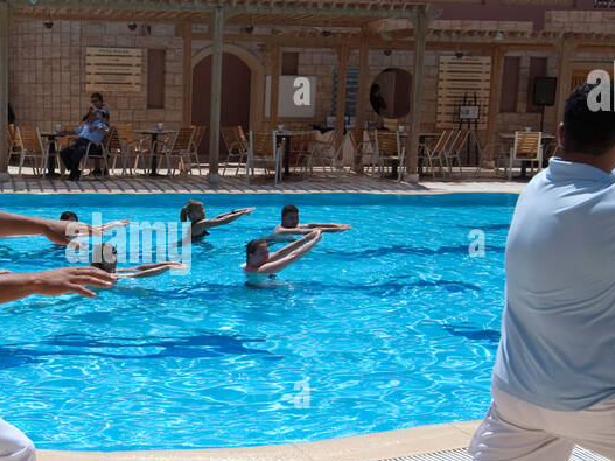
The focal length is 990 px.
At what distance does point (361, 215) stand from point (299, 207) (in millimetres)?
979

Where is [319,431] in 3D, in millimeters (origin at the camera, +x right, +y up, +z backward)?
(72, -1295, -6411)

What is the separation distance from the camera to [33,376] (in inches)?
278

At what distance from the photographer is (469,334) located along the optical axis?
8.98 meters

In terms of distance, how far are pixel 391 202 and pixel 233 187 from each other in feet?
8.25

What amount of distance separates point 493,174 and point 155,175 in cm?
682

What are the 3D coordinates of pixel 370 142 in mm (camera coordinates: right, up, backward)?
(1189, 1716, -20319)

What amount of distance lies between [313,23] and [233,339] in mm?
12494

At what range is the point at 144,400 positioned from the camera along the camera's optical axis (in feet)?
22.0

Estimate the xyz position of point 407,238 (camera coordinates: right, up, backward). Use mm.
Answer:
(1281, -122, -13481)

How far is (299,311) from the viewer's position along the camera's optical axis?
932 centimetres

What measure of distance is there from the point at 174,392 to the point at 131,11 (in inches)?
433

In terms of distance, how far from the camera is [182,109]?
21405 millimetres

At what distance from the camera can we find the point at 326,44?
2089 cm

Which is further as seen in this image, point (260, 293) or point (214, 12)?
point (214, 12)

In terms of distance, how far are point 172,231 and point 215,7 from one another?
4.72 m

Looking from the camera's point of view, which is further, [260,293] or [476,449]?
[260,293]

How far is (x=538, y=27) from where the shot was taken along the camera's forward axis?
23.8 meters

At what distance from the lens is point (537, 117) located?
24505mm

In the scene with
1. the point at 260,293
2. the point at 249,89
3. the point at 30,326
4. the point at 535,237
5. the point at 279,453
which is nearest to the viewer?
the point at 535,237

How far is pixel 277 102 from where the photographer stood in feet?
73.4

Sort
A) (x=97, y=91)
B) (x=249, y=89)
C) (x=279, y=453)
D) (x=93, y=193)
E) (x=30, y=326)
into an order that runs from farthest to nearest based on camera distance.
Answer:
(x=249, y=89) → (x=97, y=91) → (x=93, y=193) → (x=30, y=326) → (x=279, y=453)

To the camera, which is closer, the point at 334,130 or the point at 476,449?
the point at 476,449
